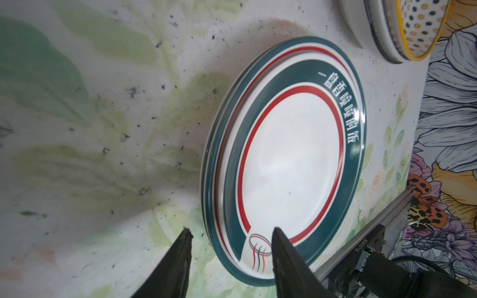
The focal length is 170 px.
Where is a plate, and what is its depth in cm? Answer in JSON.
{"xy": [277, 151], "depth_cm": 14.4}
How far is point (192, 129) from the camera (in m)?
0.119
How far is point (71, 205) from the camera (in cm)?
9.1
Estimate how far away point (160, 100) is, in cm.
10.5
